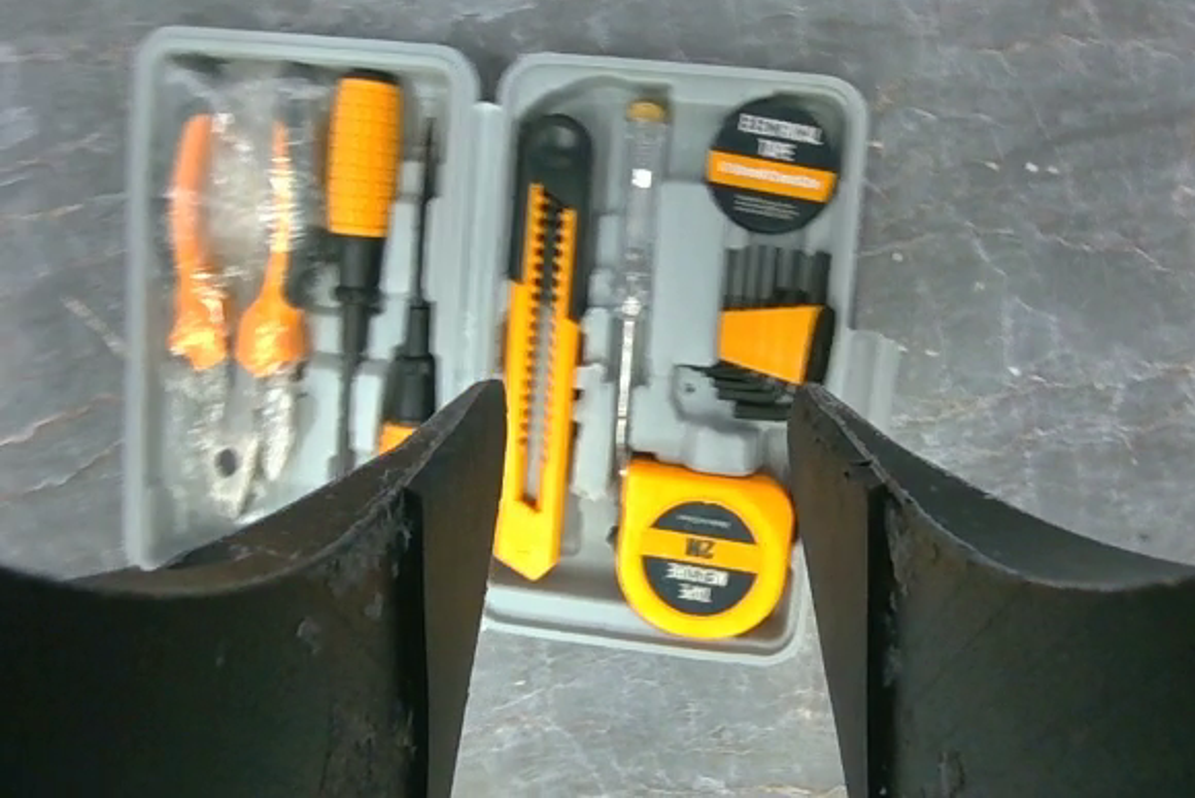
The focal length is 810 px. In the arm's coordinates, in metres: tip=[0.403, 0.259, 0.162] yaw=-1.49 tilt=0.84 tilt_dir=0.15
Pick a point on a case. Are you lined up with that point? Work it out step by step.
Case: pixel (680, 417)
Going straight down, the gripper lands at: (675, 338)
Offset right in the image ≈ 0.002 m
Offset up in the image ≈ -0.028 m
Image right, in the arm's axes = (cos(yaw), sin(yaw)) = (cos(-1.49), sin(-1.49)) = (0.081, -0.997)
Image up, in the arm's axes = (-sin(yaw), cos(yaw)) = (0.997, 0.081)
Move = offset right · image right + offset up · image up = 0.002 · (0.081, -0.997) + (-0.028) · (0.997, 0.081) = (-0.028, -0.004) m
New position = tip + move = (0.403, 0.259) + (-0.028, -0.004) = (0.375, 0.255) m
Distance to move = √((-0.028)² + (-0.004)²) = 0.028 m
Lined up (within 0.02 m)? 0.028 ≥ 0.02, so no
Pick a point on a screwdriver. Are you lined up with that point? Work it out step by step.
Screwdriver: pixel (408, 380)
Going straight down, the gripper lands at: (675, 338)
Offset right in the image ≈ -0.092 m
Offset up in the image ≈ -0.015 m
Image right, in the arm's axes = (cos(yaw), sin(yaw)) = (cos(-1.49), sin(-1.49)) = (0.081, -0.997)
Image up, in the arm's axes = (-sin(yaw), cos(yaw)) = (0.997, 0.081)
Move = offset right · image right + offset up · image up = -0.092 · (0.081, -0.997) + (-0.015) · (0.997, 0.081) = (-0.022, 0.091) m
New position = tip + move = (0.403, 0.259) + (-0.022, 0.091) = (0.381, 0.350) m
Distance to move = √((-0.022)² + 0.091²) = 0.094 m
Lined up (within 0.02 m)? 0.094 ≥ 0.02, so no
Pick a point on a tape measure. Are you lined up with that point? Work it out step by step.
Tape measure: pixel (703, 539)
Going straight down, the gripper lands at: (675, 338)
Offset right in the image ≈ 0.010 m
Offset up in the image ≈ -0.068 m
Image right, in the arm's axes = (cos(yaw), sin(yaw)) = (cos(-1.49), sin(-1.49)) = (0.081, -0.997)
Image up, in the arm's axes = (-sin(yaw), cos(yaw)) = (0.997, 0.081)
Move = offset right · image right + offset up · image up = 0.010 · (0.081, -0.997) + (-0.068) · (0.997, 0.081) = (-0.067, -0.015) m
New position = tip + move = (0.403, 0.259) + (-0.067, -0.015) = (0.336, 0.244) m
Distance to move = √((-0.067)² + (-0.015)²) = 0.069 m
Lined up (within 0.02 m)? 0.069 ≥ 0.02, so no
